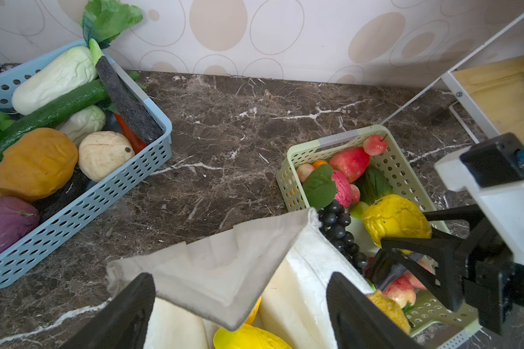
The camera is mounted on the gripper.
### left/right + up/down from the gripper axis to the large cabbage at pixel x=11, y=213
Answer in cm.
left 23.0 cm, down 3.7 cm

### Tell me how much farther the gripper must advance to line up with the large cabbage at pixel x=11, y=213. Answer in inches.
4.1 in

